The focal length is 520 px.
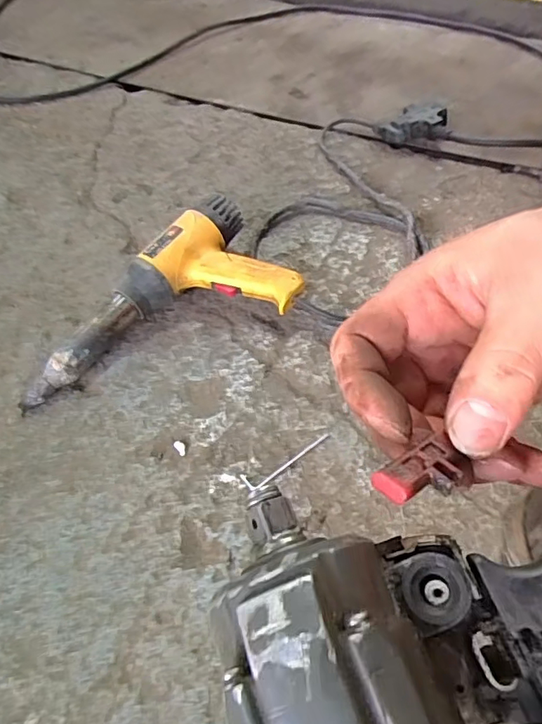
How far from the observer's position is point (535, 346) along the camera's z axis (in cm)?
17.1

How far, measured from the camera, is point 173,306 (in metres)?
0.568

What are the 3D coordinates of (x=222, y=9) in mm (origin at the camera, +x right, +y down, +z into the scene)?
(-97, -703, 1039)

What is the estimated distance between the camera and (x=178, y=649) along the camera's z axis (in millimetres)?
370

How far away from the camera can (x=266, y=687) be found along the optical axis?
0.123 m

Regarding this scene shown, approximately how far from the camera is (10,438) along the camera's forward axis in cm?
47.6

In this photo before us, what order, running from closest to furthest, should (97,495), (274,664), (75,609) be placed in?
(274,664) < (75,609) < (97,495)

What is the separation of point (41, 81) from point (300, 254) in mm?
672

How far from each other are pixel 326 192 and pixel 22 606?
1.891 ft

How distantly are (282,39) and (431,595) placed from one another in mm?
1060

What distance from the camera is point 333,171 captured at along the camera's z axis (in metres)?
0.725

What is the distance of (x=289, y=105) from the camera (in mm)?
844

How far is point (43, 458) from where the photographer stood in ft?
1.518

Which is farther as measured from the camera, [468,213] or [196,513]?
[468,213]

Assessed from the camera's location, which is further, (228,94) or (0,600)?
(228,94)

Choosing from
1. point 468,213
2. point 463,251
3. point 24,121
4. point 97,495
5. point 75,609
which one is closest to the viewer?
point 463,251

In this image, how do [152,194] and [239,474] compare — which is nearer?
[239,474]

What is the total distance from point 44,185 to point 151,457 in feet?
1.545

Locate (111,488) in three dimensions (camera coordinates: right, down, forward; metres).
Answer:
(-0.136, 0.107, 0.444)

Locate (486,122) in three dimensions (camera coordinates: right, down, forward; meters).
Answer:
(0.314, -0.348, 0.759)

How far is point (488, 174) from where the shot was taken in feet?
2.358

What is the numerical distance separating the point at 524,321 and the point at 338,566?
100 millimetres

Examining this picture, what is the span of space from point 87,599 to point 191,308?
30.2cm
